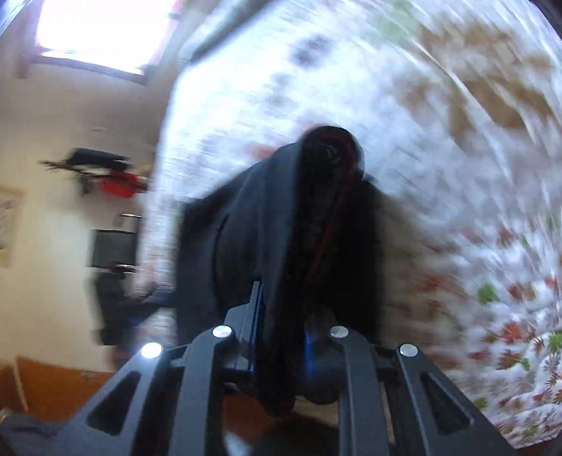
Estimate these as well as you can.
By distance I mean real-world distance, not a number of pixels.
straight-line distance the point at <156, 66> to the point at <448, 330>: 2.7 m
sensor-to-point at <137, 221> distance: 2.2 m
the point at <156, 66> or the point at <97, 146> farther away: The point at <97, 146>
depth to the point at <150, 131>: 2.5 m
